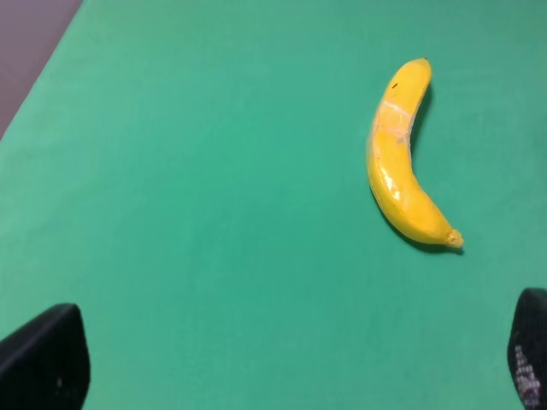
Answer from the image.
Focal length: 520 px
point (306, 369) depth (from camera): 33.4 centimeters.
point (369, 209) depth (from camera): 40.1 centimeters.
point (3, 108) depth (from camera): 43.6 centimeters.
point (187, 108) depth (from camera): 44.0 centimeters.
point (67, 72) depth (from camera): 45.1 centimeters.
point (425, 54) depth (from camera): 49.6 centimeters.
